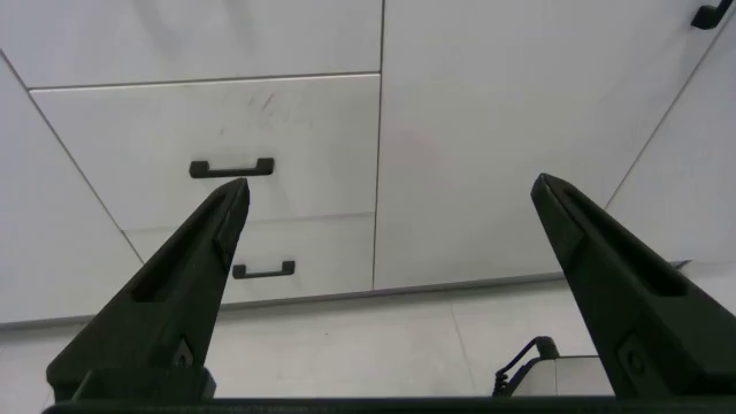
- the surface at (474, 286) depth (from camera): 82 centimetres
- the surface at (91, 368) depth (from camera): 7 centimetres
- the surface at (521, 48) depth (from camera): 41 centimetres
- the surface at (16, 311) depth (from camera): 64 centimetres
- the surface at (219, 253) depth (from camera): 10 centimetres
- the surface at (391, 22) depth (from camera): 37 centimetres
